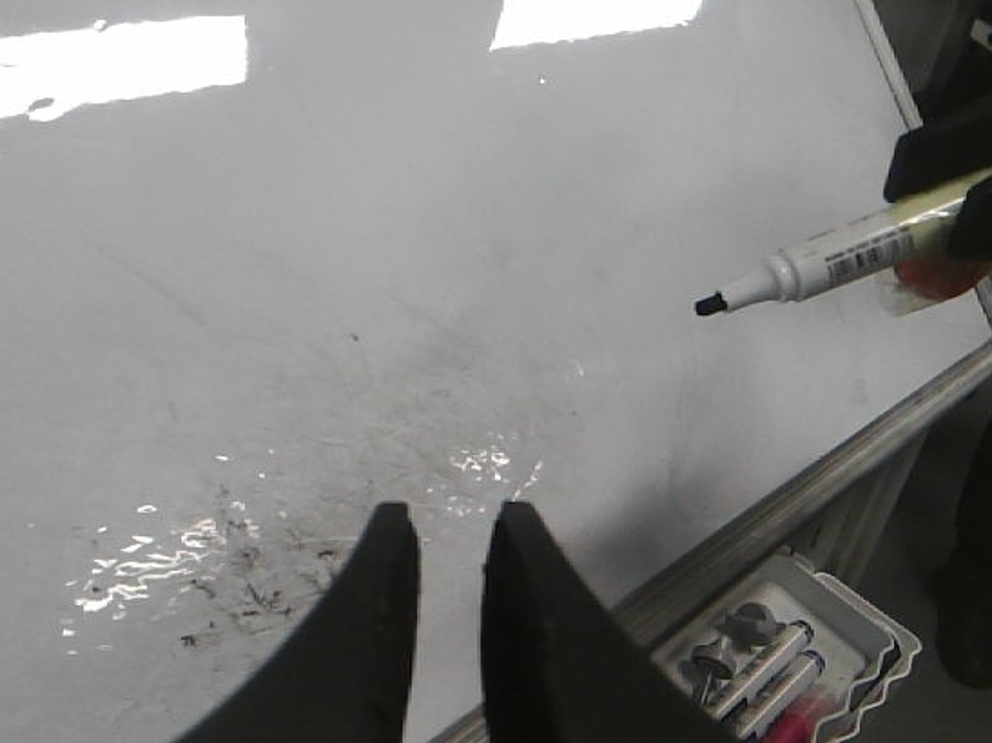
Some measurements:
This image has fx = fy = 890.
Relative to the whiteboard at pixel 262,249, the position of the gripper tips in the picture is lower.
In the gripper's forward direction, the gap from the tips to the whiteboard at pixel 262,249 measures 17.3 cm.
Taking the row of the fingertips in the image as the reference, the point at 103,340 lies above it.
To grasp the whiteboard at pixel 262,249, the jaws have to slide left.
